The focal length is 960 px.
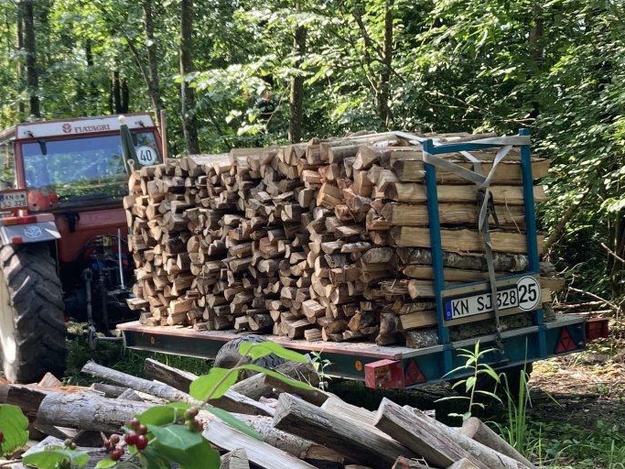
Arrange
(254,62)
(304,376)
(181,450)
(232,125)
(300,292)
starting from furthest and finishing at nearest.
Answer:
1. (232,125)
2. (254,62)
3. (300,292)
4. (304,376)
5. (181,450)

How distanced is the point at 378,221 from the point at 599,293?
562 centimetres

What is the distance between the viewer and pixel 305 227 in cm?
698

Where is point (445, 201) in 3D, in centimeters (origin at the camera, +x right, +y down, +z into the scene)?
(85, -20, 652)

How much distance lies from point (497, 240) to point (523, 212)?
1.42ft

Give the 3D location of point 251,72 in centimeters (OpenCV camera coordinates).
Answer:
(-79, -198, 1221)

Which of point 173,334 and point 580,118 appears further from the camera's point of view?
point 580,118

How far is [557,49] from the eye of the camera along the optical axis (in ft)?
40.2

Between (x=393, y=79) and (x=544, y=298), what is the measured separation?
6.69 meters

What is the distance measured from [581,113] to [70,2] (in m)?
10.2

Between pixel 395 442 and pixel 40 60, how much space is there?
17.8 m

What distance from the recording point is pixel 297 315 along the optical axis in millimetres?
7100

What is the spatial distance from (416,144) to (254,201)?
4.69 feet

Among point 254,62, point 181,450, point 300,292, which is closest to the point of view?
point 181,450

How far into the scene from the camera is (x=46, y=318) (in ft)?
28.8

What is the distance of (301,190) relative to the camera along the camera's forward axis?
694 cm

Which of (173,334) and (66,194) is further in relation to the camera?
(66,194)

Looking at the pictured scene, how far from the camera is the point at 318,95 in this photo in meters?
15.7

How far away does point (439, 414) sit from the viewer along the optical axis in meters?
6.99

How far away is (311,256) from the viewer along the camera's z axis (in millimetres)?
6803

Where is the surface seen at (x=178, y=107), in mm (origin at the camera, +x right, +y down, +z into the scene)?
(-2491, -2324, 17911)

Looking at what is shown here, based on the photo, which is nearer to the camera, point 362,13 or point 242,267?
point 242,267

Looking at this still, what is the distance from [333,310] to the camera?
6.67m
